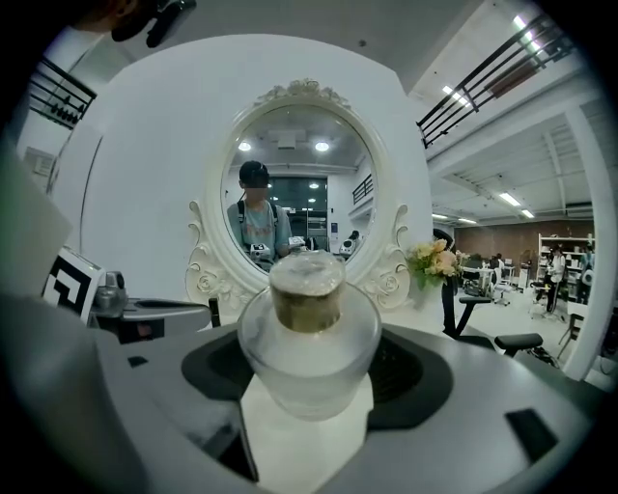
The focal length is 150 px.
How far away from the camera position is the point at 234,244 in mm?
359

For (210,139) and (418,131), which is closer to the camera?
(210,139)

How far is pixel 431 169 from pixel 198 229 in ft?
10.77

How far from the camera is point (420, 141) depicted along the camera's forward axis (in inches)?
16.44

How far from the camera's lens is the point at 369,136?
0.36 m

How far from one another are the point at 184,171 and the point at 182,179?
2.9 cm

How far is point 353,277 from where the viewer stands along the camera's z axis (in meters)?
0.36

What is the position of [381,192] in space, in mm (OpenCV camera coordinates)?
(206, -164, 381)

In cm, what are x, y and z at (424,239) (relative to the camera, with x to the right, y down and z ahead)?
(36.6, -3.0, 40.0)

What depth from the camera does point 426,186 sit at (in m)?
0.42

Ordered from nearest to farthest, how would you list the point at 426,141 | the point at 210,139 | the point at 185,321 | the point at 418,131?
the point at 185,321 → the point at 210,139 → the point at 418,131 → the point at 426,141

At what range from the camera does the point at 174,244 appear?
0.34m

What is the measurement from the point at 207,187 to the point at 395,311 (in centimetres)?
64.8

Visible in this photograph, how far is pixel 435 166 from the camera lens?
73.81 inches

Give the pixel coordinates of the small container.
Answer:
[310,334]

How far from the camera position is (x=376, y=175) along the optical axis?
387mm

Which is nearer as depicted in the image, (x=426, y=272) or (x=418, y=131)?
(x=426, y=272)

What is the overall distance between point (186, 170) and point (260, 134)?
0.25 m
